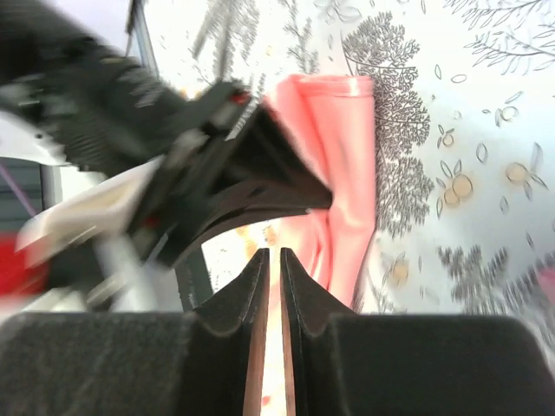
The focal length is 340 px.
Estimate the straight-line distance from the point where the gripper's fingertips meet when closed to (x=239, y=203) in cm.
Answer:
3.8

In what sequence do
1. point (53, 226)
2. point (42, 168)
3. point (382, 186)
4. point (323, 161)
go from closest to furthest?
point (53, 226), point (382, 186), point (323, 161), point (42, 168)

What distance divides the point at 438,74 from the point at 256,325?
0.532 ft

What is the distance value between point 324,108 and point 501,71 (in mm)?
96

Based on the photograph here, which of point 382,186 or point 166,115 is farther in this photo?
point 382,186

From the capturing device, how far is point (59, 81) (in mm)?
146

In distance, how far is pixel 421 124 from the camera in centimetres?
18.1

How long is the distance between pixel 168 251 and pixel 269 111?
10.6 centimetres

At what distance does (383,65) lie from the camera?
19.8 centimetres

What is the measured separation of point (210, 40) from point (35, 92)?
27.9cm

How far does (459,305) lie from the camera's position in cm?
17.1

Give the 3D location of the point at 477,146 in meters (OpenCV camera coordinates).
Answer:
(0.094, -0.031, 0.159)

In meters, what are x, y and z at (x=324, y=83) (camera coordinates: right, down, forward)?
(0.029, -0.079, 0.211)

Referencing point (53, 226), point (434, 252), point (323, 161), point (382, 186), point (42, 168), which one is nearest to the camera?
point (53, 226)

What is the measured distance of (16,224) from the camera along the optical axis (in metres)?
2.134

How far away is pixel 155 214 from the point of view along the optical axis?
143 mm

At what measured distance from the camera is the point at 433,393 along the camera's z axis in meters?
0.029

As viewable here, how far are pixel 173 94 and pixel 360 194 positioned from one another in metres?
0.120

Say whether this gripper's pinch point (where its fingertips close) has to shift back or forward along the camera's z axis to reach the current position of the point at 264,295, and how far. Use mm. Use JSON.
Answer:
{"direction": "back", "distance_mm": 49}

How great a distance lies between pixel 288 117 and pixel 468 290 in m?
0.140

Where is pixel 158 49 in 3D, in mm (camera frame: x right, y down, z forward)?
(-194, -263, 549)

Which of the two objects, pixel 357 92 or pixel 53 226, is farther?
pixel 357 92

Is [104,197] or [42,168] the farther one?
[42,168]

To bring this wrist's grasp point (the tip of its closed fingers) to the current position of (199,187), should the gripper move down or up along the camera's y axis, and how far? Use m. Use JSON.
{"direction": "up", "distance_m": 0.029}

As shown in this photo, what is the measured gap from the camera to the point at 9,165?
7.312 feet

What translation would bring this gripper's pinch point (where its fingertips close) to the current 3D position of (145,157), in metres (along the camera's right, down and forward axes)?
(-0.058, -0.044, 0.003)

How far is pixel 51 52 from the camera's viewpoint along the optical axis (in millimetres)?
137
